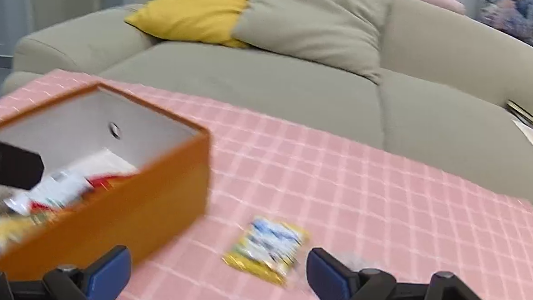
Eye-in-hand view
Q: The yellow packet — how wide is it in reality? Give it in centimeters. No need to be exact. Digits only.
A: 7
